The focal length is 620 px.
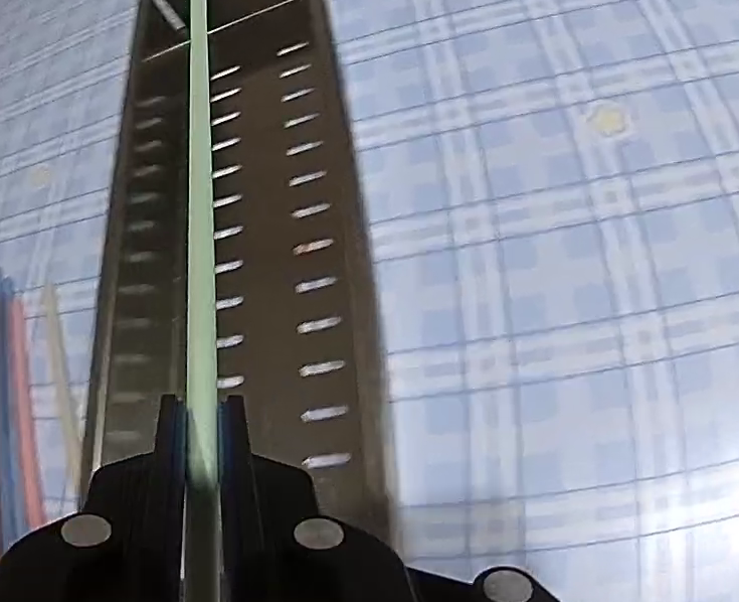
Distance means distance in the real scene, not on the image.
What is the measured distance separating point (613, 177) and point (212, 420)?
0.162 m

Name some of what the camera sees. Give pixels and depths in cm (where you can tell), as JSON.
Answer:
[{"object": "metal tray", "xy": [283, 229], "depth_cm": 23.8}, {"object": "pale green chopstick", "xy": [199, 188]}, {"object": "blue checked cloth", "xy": [655, 188], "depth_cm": 19.9}]

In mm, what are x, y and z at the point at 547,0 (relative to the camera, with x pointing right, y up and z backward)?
(87, 128, -246)

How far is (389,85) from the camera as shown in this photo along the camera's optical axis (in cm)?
25.2

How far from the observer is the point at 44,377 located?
0.795 ft

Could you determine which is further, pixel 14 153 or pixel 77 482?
pixel 14 153

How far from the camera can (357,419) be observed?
198mm

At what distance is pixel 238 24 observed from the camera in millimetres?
301

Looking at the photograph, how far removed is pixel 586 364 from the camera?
185 mm

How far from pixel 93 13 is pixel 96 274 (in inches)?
8.77

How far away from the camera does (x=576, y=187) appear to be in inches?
8.21

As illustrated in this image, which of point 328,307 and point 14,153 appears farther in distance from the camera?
point 14,153

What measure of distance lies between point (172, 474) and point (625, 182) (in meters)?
0.179

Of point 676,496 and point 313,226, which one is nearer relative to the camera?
point 676,496

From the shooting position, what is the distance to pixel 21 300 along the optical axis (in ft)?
0.872

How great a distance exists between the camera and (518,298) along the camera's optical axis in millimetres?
200

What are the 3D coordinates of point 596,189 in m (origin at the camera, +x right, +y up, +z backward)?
(0.082, 0.036, -0.206)

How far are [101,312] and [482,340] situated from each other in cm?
15.0
